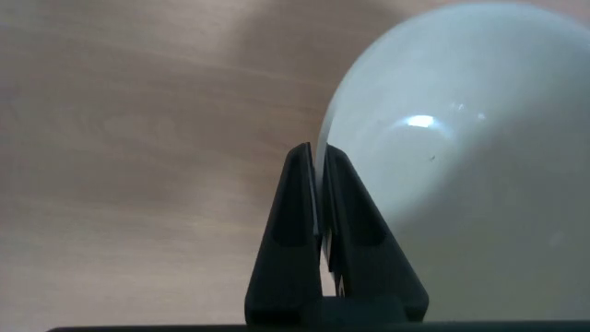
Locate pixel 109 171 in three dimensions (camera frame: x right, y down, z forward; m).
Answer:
(-0.087, 0.001, 0.139)

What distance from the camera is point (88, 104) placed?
0.429 ft

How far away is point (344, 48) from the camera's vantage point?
5.92 inches

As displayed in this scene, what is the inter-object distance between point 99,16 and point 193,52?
4.0cm

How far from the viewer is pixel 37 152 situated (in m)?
0.132

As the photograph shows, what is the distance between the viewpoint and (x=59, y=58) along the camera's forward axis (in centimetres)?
12.2

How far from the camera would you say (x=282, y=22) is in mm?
143

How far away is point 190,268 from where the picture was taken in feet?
0.502

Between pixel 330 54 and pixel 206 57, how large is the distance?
2.37 inches

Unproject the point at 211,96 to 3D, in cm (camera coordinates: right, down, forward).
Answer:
(-3.9, -3.5, 14.1)

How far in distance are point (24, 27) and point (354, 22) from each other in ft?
0.469

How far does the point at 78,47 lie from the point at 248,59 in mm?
70

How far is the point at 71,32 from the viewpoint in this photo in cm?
12.2

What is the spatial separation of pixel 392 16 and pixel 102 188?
16.8cm

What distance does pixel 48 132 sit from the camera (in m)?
0.131

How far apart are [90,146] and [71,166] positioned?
13 mm

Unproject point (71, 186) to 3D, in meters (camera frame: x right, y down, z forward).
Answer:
(-0.103, 0.008, 0.137)

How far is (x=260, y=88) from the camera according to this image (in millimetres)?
146
